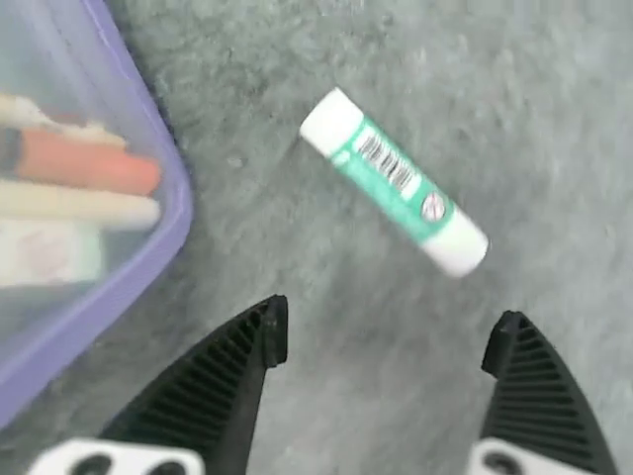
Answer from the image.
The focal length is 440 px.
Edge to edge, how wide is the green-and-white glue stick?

2.0 cm

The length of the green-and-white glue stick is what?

8.4 cm

